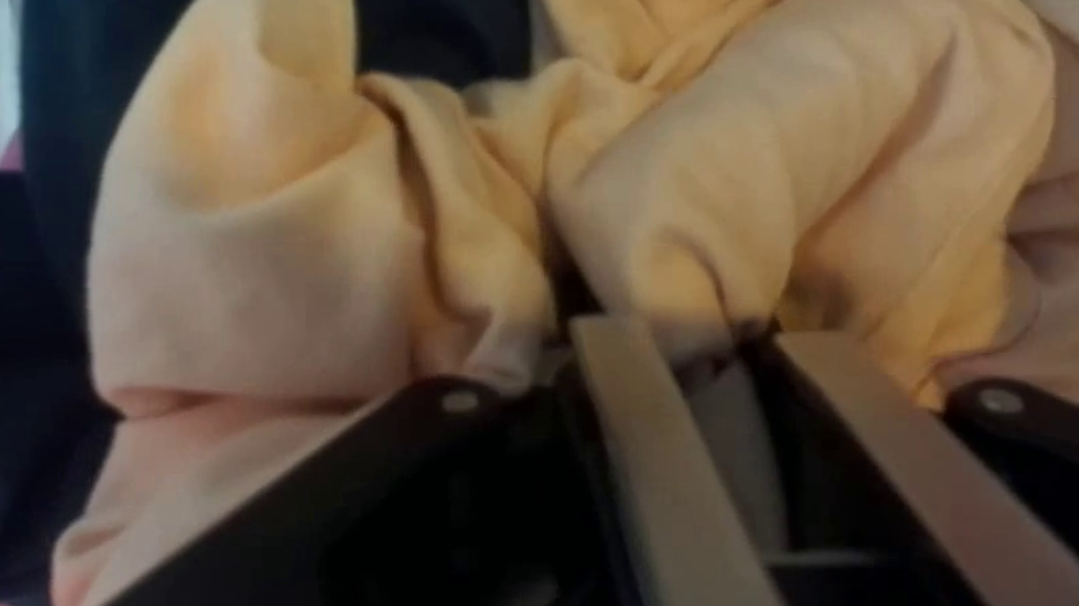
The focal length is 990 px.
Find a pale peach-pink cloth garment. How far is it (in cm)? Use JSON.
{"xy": [768, 142], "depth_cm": 13.8}
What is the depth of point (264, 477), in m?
0.12
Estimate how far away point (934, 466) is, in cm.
10.0
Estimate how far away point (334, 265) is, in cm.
12.7
